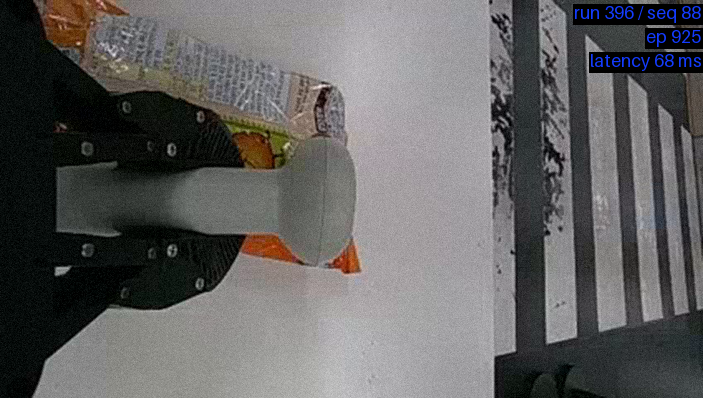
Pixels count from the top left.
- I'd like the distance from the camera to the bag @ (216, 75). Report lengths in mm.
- about 232 millimeters
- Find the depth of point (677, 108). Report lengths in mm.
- about 4414 millimeters
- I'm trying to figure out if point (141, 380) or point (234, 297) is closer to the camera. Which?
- point (141, 380)
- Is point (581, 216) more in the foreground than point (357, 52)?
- no
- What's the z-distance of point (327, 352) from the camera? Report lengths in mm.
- about 329 millimeters
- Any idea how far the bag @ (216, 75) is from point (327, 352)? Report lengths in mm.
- about 250 millimeters
